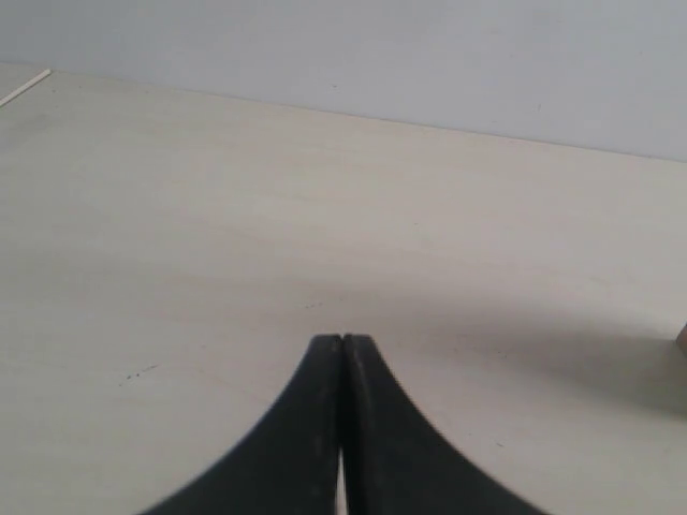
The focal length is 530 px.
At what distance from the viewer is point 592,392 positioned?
35.2cm

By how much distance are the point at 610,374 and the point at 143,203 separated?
39.0 centimetres

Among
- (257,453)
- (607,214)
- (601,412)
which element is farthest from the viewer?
(607,214)

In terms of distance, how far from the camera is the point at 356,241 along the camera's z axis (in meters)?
0.456

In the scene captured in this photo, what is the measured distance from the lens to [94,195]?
1.518 feet

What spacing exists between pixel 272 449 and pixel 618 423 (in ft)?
1.089

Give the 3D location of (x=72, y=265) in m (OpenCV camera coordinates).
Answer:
(-0.197, 0.023, 0.390)

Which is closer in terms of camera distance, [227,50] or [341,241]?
[341,241]

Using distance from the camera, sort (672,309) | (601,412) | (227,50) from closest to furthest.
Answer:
(601,412), (672,309), (227,50)

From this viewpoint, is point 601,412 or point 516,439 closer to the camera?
point 516,439

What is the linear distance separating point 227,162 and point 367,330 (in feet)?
0.842

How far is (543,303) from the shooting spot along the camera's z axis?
1.377 feet

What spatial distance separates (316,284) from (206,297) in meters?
0.081

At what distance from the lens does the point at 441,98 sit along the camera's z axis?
0.650 m

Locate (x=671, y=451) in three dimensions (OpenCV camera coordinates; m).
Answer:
(0.200, 0.132, 0.322)

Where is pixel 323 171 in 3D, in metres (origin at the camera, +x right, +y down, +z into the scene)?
(-0.018, -0.065, 0.549)

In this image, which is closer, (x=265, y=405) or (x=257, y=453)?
(x=257, y=453)

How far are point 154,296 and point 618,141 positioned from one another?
58.5 cm

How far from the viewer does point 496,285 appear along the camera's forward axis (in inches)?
16.93

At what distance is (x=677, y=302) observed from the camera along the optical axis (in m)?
0.441

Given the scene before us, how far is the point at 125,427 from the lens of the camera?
0.958 feet

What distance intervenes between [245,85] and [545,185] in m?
0.375

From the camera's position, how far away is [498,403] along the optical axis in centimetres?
33.5
